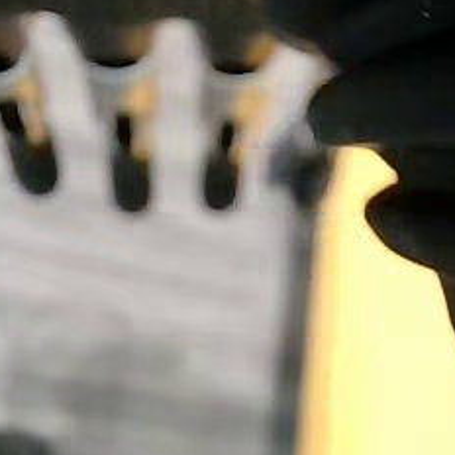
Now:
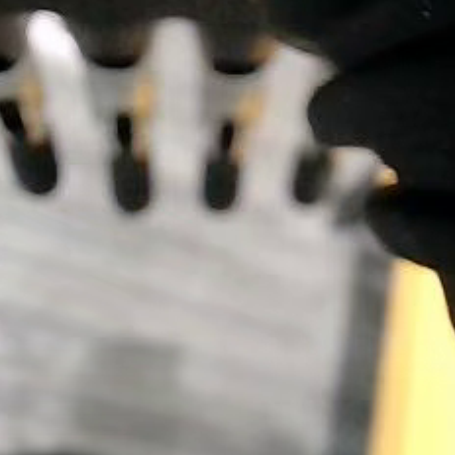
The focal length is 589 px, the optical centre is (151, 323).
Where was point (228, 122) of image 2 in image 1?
on the gripper
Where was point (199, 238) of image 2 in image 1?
hidden
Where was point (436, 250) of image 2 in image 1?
on the gripper
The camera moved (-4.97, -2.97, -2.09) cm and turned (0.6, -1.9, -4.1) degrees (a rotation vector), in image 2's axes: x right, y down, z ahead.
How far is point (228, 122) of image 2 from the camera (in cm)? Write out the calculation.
In image 1: it moves with the camera, so can't triangulate
Depth ≈ 14.8 cm
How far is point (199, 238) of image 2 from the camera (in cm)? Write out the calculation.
In image 1: hidden, so can't triangulate
Depth ≈ 65.0 cm
